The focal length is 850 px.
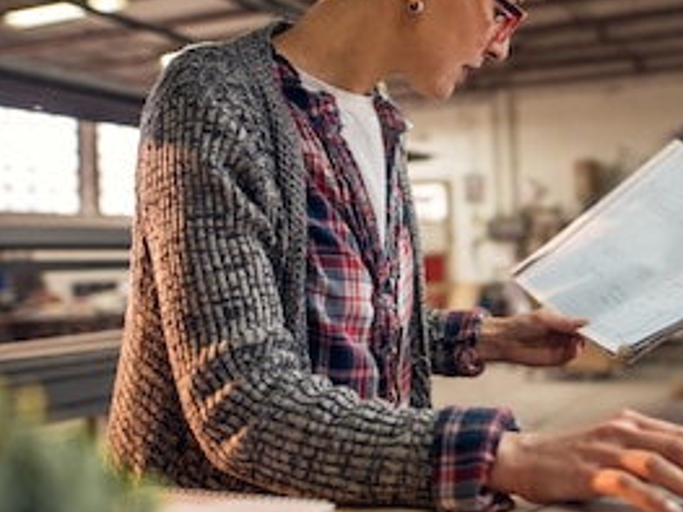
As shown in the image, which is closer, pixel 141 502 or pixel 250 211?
pixel 141 502

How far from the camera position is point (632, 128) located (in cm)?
1131

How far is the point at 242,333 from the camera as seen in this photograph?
858 millimetres

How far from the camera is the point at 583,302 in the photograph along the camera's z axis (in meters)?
1.08

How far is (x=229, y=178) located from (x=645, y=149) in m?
11.2

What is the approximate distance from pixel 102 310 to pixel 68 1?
18.1 ft

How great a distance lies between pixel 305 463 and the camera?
0.80m

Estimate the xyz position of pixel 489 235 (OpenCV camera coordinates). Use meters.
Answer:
(2.08, -0.29, 11.68)

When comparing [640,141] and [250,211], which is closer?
[250,211]

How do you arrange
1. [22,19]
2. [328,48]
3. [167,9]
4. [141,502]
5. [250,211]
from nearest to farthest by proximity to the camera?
[141,502] → [250,211] → [328,48] → [22,19] → [167,9]

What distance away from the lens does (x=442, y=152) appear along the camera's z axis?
1288 centimetres

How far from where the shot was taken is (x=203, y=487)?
103cm

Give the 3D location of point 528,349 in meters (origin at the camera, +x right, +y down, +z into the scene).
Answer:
(0.28, 0.14, 1.23)

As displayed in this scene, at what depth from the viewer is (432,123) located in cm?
1294

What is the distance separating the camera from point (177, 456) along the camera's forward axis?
104cm

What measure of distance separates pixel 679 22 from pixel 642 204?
9.03 metres

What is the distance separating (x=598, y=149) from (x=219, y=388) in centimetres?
1140

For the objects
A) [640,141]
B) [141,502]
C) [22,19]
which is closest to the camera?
[141,502]

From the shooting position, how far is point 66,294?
12.3m

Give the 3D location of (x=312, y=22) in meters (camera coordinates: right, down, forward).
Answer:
(-0.04, -0.34, 1.23)

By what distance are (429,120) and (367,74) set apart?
11.9 meters

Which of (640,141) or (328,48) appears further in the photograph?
(640,141)

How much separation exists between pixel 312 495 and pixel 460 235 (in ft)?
39.1
